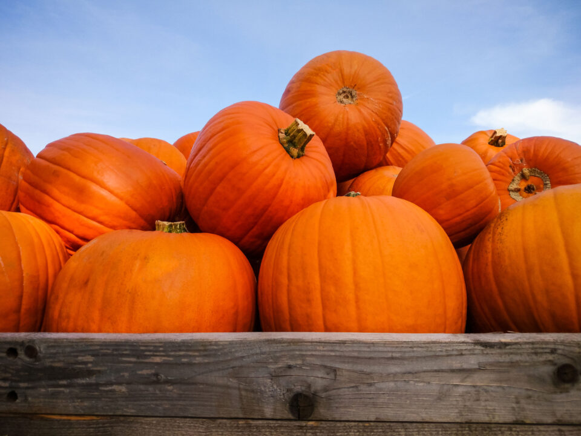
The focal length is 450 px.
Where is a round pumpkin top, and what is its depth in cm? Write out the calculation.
Position in the image: (362, 269)
Opposite edges: (260, 267), (460, 273)
Size in pixels = sqrt((460 - 260)**2 + (273 - 267)**2) = 200 px
True size ~ 24.6 cm
Distance from the camera = focal length * true size / size in pixels = 450 * 24.6 / 200 = 55.4 cm
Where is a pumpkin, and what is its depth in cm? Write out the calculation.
Position in the image: (154, 286)
Opposite edges: (52, 289), (255, 280)
Size in pixels = sqrt((255 - 52)**2 + (289 - 280)**2) = 203 px
True size ~ 26.5 cm
Distance from the camera = focal length * true size / size in pixels = 450 * 26.5 / 203 = 58.7 cm
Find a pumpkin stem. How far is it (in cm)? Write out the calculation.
Position in the image: (295, 138)
Opposite edges: (288, 155), (302, 122)
Size in pixels = sqrt((302 - 288)**2 + (155 - 122)**2) = 36 px
True size ~ 5.7 cm
Distance from the camera = focal length * true size / size in pixels = 450 * 5.7 / 36 = 71.2 cm
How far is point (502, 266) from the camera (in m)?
0.591
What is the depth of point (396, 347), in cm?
42.6
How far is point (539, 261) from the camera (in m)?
0.551
